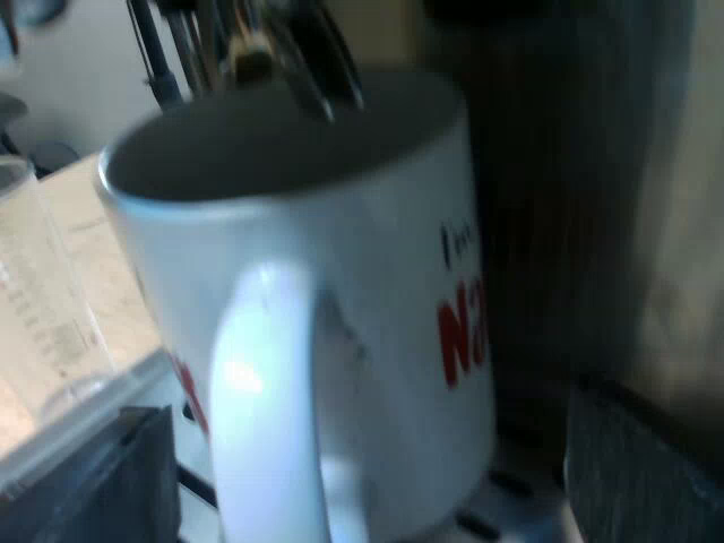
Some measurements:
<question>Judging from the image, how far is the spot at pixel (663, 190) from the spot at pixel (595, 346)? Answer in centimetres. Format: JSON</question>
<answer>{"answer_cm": 5}</answer>
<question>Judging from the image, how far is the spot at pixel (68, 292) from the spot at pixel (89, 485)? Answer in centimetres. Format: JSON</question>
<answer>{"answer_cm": 23}</answer>
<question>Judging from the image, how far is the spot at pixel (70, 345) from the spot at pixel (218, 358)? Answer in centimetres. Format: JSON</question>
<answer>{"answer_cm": 21}</answer>
